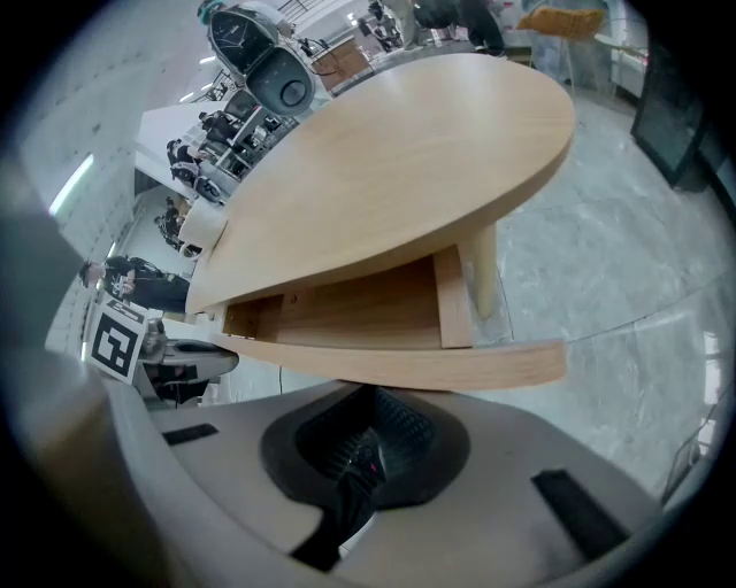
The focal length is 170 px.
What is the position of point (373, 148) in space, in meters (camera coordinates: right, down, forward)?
(0.006, -0.101, 0.107)

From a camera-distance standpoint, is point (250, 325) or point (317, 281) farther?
point (250, 325)

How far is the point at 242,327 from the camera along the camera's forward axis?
26.9 centimetres

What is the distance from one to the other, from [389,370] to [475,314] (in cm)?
45.2

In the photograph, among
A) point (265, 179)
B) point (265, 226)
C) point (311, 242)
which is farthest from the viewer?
point (265, 179)

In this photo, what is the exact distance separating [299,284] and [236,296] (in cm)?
9.5

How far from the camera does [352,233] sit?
0.287ft

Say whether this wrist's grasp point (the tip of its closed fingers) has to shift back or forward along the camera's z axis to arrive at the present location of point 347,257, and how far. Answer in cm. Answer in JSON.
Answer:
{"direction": "back", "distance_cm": 2.3}

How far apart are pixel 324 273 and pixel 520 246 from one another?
61.1 centimetres

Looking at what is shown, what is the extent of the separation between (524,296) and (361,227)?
0.541m

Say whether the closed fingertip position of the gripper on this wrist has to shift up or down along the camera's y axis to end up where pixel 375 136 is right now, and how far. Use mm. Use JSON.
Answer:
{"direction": "up", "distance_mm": 174}

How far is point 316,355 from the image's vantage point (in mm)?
120

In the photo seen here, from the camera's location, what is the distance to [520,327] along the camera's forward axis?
364mm

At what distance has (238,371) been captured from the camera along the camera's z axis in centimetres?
99.9

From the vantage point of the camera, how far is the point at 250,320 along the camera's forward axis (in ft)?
0.928

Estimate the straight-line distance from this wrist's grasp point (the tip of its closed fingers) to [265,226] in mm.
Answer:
159

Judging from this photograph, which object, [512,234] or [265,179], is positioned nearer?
[265,179]

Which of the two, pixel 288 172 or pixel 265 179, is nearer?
pixel 288 172

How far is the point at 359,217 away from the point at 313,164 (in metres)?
0.121

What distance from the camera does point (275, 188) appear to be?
0.195 metres

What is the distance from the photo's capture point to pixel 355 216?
90mm

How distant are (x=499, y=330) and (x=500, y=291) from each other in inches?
4.40

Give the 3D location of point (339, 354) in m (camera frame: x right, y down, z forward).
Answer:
(-0.017, 0.047, 0.112)

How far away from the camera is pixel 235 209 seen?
0.343 meters

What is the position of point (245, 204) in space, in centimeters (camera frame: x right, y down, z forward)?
(-23.2, -15.6, 27.8)

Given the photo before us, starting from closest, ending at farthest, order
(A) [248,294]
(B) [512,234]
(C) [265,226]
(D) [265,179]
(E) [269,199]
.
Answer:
1. (A) [248,294]
2. (C) [265,226]
3. (E) [269,199]
4. (D) [265,179]
5. (B) [512,234]

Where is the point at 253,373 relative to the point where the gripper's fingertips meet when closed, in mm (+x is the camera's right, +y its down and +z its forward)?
(-689, 505, 790)
